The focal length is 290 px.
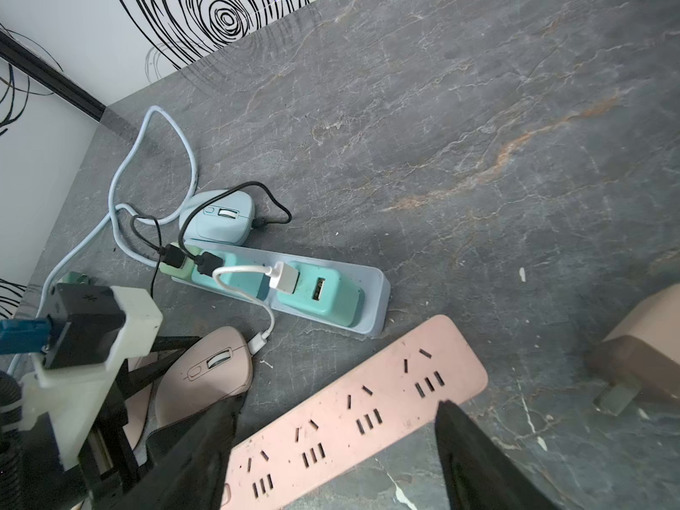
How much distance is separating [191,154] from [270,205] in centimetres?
17.2

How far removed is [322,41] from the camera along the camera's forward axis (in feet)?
1.197

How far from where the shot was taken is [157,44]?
20.74 inches

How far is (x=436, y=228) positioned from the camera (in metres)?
0.222

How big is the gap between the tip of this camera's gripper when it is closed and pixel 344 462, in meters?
0.099

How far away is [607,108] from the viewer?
19.9 cm

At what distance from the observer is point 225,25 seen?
0.487 meters

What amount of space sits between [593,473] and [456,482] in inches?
4.80

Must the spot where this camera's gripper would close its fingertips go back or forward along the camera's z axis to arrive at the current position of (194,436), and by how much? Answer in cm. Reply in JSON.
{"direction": "back", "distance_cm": 2.0}

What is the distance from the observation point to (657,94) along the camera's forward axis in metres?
0.189

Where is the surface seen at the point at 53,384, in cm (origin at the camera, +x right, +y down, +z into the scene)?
(-15.0, 6.3, 14.6)

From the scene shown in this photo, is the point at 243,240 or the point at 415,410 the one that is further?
the point at 243,240

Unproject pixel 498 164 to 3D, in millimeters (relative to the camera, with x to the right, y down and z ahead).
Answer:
(120, -64, 218)

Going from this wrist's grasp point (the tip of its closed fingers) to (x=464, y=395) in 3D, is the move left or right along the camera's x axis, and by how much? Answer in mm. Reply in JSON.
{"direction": "right", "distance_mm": 69}

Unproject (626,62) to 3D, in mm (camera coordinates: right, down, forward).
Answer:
(200, -126, 203)

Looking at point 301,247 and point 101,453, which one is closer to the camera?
point 101,453

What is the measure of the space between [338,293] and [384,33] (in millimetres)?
302

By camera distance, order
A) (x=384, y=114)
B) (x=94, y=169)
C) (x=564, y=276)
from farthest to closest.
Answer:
(x=94, y=169) > (x=384, y=114) > (x=564, y=276)

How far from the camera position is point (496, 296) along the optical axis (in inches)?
7.49

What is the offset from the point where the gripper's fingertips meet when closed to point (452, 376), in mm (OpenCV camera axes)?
(64, 13, 66)

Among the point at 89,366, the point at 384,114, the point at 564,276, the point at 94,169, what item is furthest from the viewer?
the point at 94,169

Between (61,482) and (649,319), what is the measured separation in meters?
0.312

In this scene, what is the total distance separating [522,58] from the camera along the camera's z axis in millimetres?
238

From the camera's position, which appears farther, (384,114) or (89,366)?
(384,114)

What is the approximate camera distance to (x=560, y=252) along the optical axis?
18.3 centimetres

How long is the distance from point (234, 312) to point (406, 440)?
7.31 inches

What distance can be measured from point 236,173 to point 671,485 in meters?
0.405
